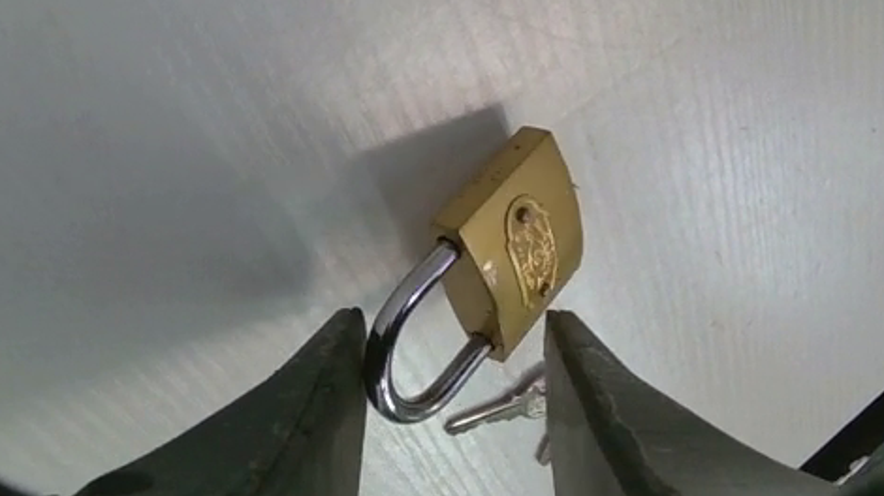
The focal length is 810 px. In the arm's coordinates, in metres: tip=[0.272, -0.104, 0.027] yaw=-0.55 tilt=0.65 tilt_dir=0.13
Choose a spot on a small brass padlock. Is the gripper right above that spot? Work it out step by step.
Small brass padlock: at (508, 230)
Spot straight below the gripper: (451, 319)
Error right in the image ≈ 0.010 m
Error up in the image ≈ 0.018 m
Image right, in the arm's axes = (cos(yaw), sin(yaw)) = (cos(-0.55), sin(-0.55)) = (0.853, -0.523)
Image up, in the arm's axes = (-sin(yaw), cos(yaw)) = (0.523, 0.853)
Move = error right × image right + error up × image up = 0.010 × (0.853, -0.523) + 0.018 × (0.523, 0.853) = (0.018, 0.010) m
Target = tip + move = (0.272, -0.104) + (0.018, 0.010) = (0.290, -0.094) m
Length of the move = √(0.018² + 0.010²) = 0.021 m
Lined up (within 0.02 m)? 0.021 ≥ 0.02, so no
